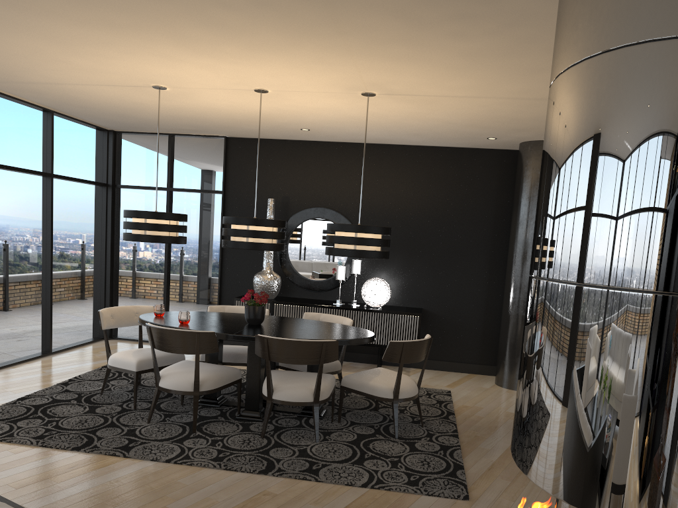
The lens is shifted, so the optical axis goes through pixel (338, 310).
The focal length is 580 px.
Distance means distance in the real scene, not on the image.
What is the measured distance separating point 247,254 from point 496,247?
3115 mm

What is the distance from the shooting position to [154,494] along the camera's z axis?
11.2 ft

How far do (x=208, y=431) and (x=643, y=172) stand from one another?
3.77 meters

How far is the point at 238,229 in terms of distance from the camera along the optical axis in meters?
4.76

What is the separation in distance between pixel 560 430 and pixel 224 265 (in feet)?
21.0

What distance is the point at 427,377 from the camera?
690cm

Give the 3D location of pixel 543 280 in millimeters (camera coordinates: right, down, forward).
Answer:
(599, -86, 1715)

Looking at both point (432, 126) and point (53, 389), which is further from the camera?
point (432, 126)

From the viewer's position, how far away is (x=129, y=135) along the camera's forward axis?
7.57m

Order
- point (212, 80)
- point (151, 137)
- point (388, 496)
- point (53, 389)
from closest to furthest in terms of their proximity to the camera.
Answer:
point (388, 496) < point (212, 80) < point (53, 389) < point (151, 137)

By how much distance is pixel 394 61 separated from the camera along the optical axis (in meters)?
3.84

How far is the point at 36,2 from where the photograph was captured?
3.21 m

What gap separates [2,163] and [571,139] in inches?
232

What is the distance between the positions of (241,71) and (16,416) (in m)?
3.16

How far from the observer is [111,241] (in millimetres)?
7664

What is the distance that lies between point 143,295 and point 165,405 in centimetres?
311

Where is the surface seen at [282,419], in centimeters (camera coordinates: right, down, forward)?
(-48, 92, 491)

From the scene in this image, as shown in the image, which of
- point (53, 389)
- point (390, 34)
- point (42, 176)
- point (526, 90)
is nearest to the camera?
point (390, 34)

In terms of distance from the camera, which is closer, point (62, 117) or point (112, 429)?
point (112, 429)

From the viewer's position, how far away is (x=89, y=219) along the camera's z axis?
7.32 m

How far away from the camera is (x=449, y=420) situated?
5205 millimetres

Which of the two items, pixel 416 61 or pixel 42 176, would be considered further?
pixel 42 176

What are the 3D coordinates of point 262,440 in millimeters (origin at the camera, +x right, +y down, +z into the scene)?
(-575, 981, 4398)
